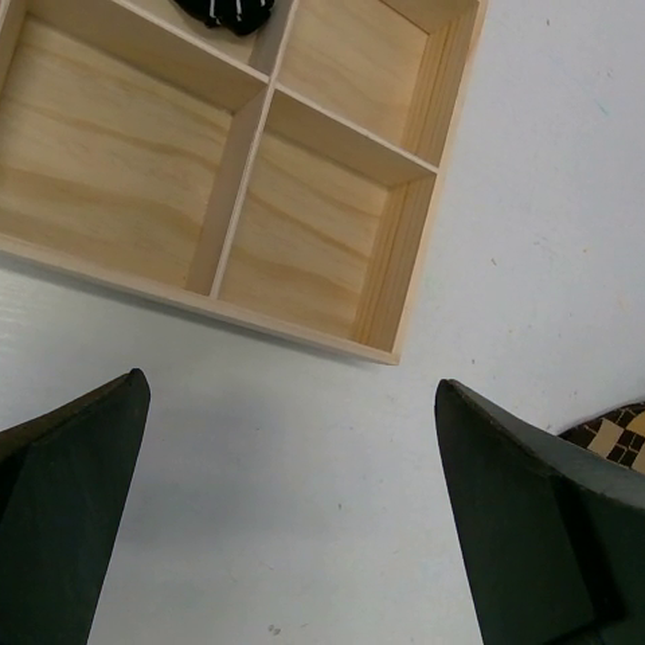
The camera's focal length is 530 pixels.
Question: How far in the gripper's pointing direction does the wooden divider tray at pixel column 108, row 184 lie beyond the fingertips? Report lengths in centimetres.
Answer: That'd be 13.7 cm.

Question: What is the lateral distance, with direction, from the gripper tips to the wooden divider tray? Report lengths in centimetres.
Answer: Just about 9.7 cm to the left.

